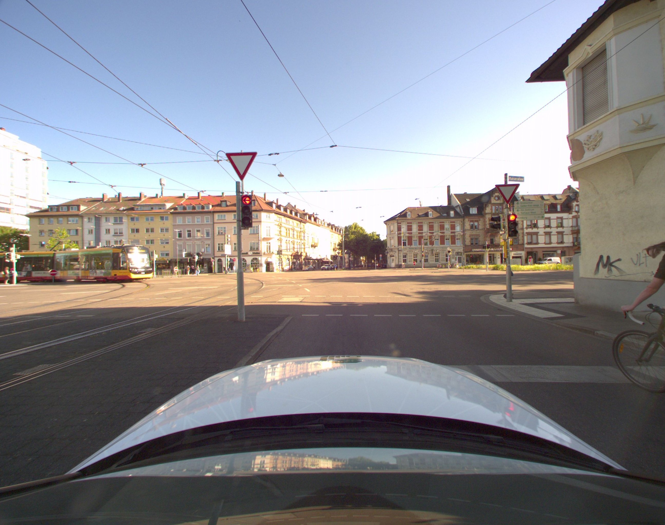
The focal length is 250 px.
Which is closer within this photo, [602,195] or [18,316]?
[602,195]

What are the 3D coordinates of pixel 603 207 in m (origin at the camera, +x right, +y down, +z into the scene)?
(7.34, -1.46, 6.86)

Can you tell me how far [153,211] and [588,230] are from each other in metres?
72.7

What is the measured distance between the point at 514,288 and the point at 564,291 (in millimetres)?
2583

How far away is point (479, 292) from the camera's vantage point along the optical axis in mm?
11734

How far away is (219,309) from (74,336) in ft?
10.7

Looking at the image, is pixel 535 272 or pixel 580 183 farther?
pixel 535 272

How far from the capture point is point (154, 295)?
12.1 metres

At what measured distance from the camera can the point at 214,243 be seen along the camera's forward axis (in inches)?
2293

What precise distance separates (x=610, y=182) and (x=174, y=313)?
12.7m

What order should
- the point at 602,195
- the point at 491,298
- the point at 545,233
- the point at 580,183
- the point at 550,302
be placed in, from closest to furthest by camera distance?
the point at 602,195, the point at 580,183, the point at 550,302, the point at 491,298, the point at 545,233

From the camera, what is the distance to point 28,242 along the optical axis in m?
62.6

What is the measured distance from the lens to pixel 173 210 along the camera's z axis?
58.9 meters

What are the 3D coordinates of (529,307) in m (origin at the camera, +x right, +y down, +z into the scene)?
(6.01, 1.42, 7.76)

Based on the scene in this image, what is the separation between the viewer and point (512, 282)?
15755 millimetres

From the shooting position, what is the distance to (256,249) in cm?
5825

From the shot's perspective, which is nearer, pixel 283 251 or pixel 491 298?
pixel 491 298

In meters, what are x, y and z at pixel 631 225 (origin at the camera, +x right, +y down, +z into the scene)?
(7.37, -0.87, 6.25)

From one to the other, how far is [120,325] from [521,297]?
12820 mm

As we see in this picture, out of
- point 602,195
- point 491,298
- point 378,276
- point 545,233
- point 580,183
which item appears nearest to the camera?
point 602,195

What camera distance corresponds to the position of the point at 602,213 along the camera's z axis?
6.88m

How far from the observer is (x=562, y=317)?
6.40 m

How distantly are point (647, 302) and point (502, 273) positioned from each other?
2567cm
